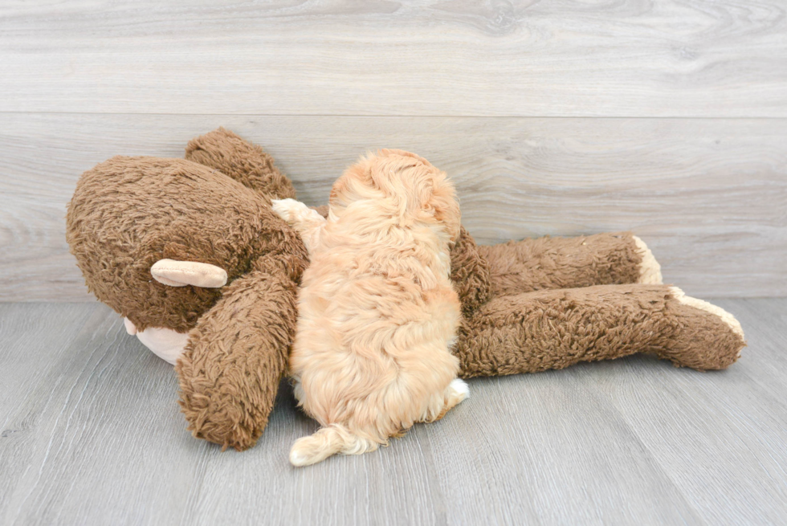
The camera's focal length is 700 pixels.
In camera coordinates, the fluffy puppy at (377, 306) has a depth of 570 mm.
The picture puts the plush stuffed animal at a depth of 627 mm.
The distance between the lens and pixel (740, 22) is 728 mm.
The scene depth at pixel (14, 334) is 740 mm.
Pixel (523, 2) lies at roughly 704 mm from the camera.
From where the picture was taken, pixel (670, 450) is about 578 mm away.
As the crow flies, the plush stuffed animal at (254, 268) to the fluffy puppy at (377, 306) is 129 mm.
